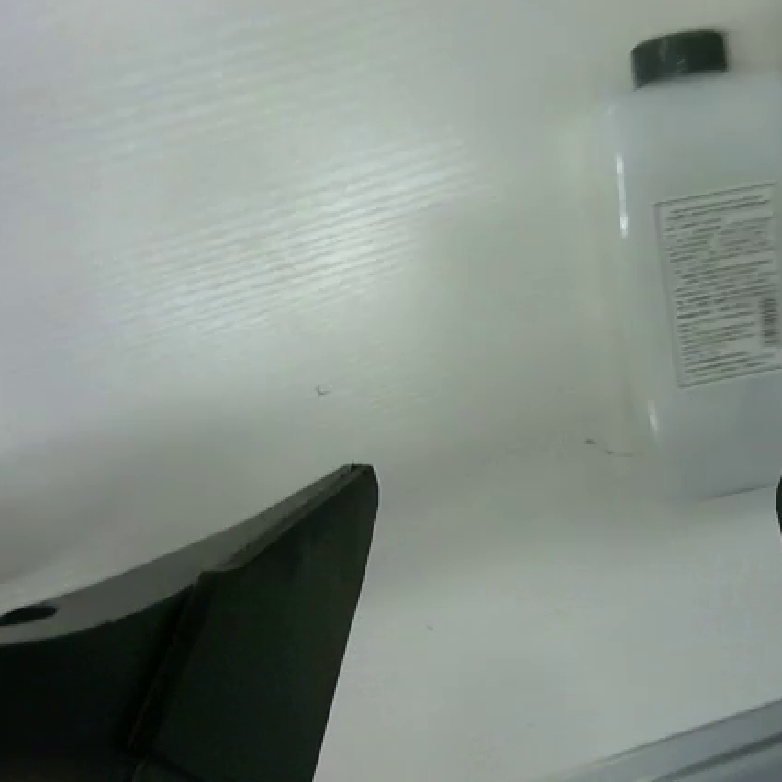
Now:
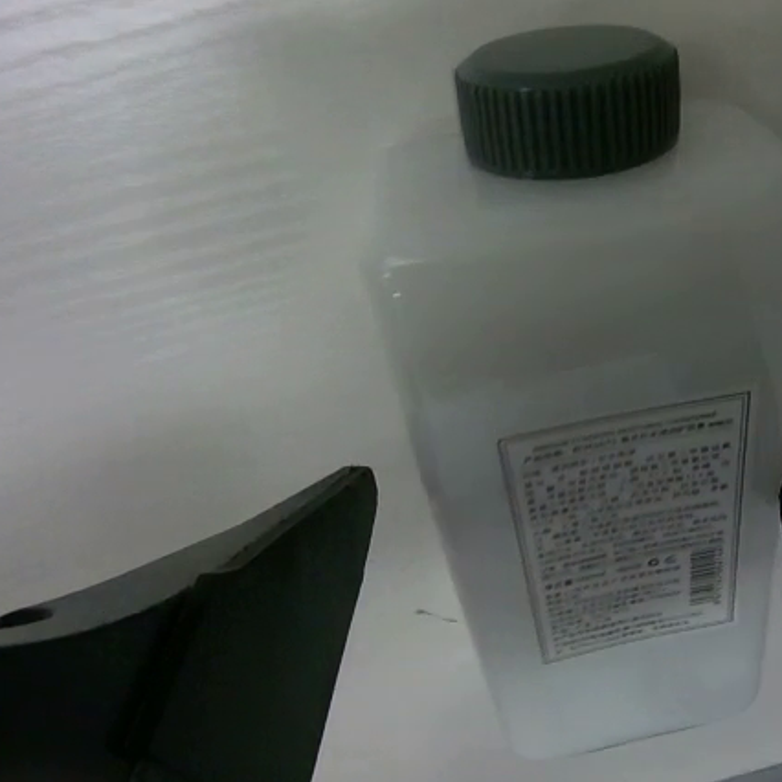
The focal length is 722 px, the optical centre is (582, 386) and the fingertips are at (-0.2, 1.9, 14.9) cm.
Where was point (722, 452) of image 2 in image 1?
[767, 223]
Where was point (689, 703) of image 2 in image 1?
[776, 444]
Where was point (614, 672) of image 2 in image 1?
[724, 408]
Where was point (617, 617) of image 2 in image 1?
[721, 352]
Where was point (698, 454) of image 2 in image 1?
[755, 223]
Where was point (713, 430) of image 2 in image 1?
[760, 207]
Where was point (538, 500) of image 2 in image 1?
[673, 248]
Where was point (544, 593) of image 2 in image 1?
[677, 322]
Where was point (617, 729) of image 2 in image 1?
[728, 472]
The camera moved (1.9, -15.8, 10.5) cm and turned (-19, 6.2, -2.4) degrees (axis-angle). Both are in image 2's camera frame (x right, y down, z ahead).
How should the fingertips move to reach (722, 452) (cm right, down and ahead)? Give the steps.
In image 1: (767, 223)
Lens distortion: small
Corrected for the turn = (767, 223) rotated by (19, -6.2, 2.4) degrees = (718, -45)
Disparity in y = -45 - 452 = -497 px
Pixels from centre = -45 - 386 = -431 px
Depth = (focal length * move down - pixels from centre * move ahead) / disparity = (722 * (-15.8) - (-431) * 10.5) / (-497) = (-11407.6 - (-4525.5)) / (-497) = -6882.1 / (-497) = 13.8 cm
Right of the camera = (x - centre x) * depth / focal length = (722 - 582) * 13.8 / 722 = 2.7 cm
Down from the camera = (y - centre y) * depth / focal length = (452 - 386) * 13.8 / 722 = 1.3 cm
From the fingertips = (right, down, depth) - fingertips = (2.7, 1.3, 13.8) - (-0.2, 1.9, 14.9) = (2.9, -0.6, -1.1) cm
Between the fingers? maybe
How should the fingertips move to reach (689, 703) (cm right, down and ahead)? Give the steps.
In image 1: (776, 444)
Lens distortion: small
Corrected for the turn = (776, 444) rotated by (19, -6.2, 2.4) degrees = (700, 208)
Disparity in y = 208 - 703 = -495 px
Pixels from centre = 208 - 386 = -178 px
Depth = (focal length * move down - pixels from centre * move ahead) / disparity = (722 * (-15.8) - (-178) * 10.5) / (-495) = (-11407.6 - (-1869)) / (-495) = -9538.6 / (-495) = 19.3 cm
Right of the camera = (x - centre x) * depth / focal length = (689 - 582) * 19.3 / 722 = 2.9 cm
Down from the camera = (y - centre y) * depth / focal length = (703 - 386) * 19.3 / 722 = 8.5 cm
From the fingertips = (right, down, depth) - fingertips = (2.9, 8.5, 19.3) - (-0.2, 1.9, 14.9) = (3.1, 6.6, 4.4) cm
Between the fingers? no
